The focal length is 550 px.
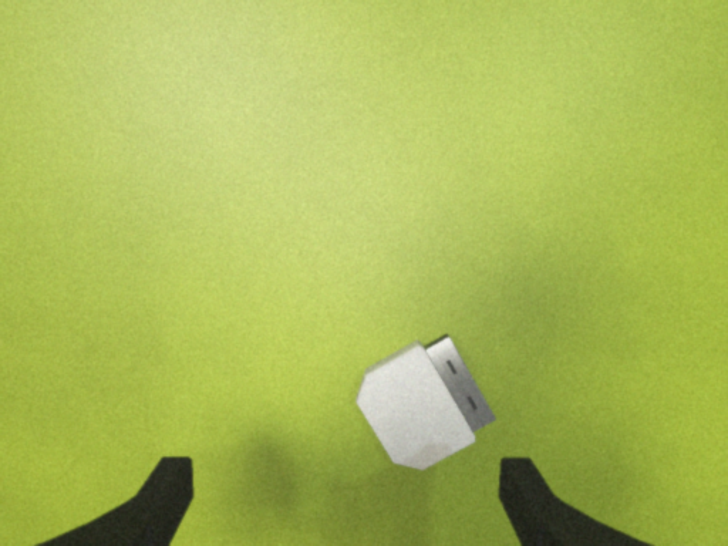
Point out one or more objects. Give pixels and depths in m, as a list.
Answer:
- plug (423, 403): 0.148 m

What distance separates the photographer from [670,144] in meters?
0.145

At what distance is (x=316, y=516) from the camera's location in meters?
0.160

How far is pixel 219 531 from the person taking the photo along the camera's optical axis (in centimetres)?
16.0

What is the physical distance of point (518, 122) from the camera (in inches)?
5.65

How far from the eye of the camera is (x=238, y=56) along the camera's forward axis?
5.51 inches

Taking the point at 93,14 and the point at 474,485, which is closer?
the point at 93,14

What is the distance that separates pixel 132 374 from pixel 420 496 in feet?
0.292

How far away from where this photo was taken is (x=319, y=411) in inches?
6.11

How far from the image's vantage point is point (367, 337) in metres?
0.152

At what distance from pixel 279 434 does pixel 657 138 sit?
0.131 m

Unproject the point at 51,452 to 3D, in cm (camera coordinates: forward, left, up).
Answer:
(15.6, 8.9, -5.1)

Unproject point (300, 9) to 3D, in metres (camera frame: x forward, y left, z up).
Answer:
(0.139, 0.016, 0.067)

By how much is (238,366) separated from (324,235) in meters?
0.044

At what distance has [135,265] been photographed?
148 mm

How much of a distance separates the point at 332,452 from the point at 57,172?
106 mm
